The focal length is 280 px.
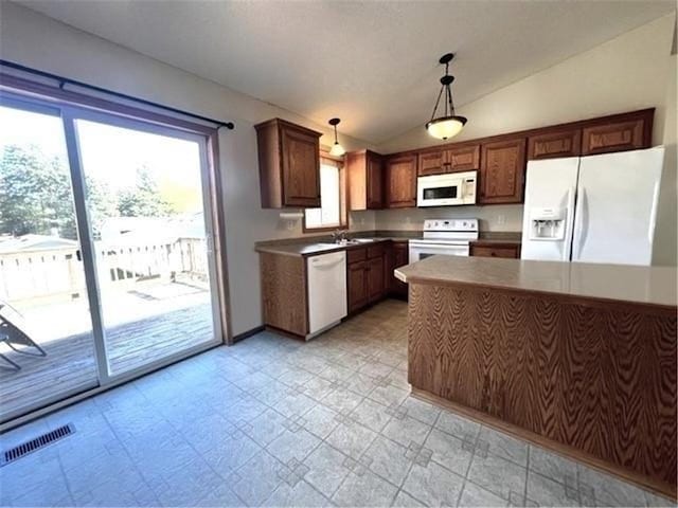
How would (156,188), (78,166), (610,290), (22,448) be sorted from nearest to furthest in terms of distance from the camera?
(610,290) < (22,448) < (78,166) < (156,188)

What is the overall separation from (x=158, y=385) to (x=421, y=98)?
415cm

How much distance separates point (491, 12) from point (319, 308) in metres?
3.04

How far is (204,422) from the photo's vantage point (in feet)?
5.96

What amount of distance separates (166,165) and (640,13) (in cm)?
469

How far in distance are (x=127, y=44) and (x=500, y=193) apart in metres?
4.02

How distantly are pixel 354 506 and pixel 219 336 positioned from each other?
7.00 ft

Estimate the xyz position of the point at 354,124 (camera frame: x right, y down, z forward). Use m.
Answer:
(0.22, -1.84, 4.02)

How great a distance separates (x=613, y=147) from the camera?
9.87 ft

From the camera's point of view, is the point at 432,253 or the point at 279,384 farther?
the point at 432,253

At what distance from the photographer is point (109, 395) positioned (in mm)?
2117

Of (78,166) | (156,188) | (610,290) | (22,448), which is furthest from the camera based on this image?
(156,188)

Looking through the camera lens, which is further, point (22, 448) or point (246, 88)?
point (246, 88)

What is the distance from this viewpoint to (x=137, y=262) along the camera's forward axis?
8.07 ft

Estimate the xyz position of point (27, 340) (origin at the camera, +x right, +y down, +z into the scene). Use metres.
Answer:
(-2.21, 0.61, 2.01)

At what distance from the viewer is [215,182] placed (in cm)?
269

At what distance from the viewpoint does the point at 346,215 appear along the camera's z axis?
4.47 m

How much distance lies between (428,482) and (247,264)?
2.41 metres

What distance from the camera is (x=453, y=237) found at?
13.7 ft

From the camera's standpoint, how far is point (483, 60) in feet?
9.95

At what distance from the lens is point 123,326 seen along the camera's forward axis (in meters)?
2.99

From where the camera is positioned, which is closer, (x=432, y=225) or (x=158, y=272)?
(x=158, y=272)

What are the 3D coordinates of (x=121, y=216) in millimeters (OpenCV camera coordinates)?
(-1726, -298, 2246)
